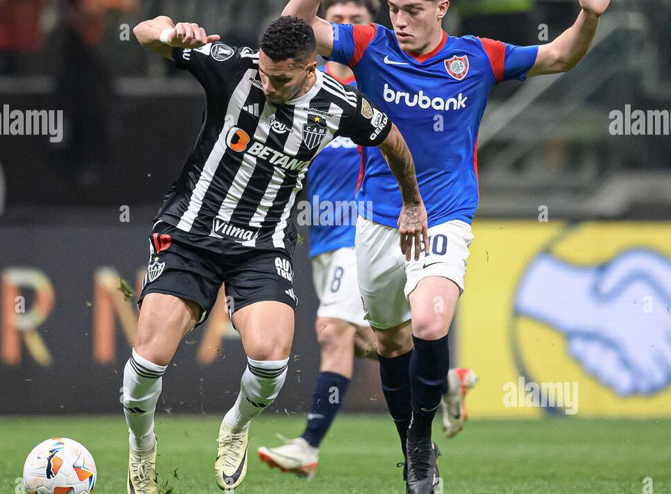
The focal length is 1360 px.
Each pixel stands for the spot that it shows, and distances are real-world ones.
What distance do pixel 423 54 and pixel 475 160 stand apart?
61 cm

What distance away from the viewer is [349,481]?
25.3ft

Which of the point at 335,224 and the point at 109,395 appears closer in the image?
the point at 335,224

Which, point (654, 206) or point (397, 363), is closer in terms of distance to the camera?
point (397, 363)

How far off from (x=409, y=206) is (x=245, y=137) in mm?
841

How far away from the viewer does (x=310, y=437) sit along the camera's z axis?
25.8ft

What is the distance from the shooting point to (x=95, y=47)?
1169 centimetres

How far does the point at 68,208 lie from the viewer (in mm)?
11928

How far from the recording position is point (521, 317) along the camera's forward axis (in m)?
11.1

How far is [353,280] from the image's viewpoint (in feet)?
26.8

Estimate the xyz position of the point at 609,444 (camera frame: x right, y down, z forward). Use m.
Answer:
(1.97, 1.42, 9.77)

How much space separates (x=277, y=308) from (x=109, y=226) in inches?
196

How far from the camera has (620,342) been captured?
11.0m

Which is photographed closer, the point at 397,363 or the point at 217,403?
the point at 397,363

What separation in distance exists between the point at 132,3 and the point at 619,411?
5.38 meters

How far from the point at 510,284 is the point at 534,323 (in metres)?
0.37

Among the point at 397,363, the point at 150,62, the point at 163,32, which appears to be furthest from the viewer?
the point at 150,62

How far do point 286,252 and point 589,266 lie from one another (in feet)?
16.5

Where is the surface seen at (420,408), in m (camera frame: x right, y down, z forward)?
(0.41, 0.78, 6.61)

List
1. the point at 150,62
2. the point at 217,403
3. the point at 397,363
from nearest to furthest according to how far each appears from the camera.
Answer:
the point at 397,363 → the point at 217,403 → the point at 150,62

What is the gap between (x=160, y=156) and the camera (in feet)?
38.0

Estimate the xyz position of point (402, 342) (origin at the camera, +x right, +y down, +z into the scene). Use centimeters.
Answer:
(36, 51, 725)

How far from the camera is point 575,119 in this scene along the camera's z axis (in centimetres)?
1152
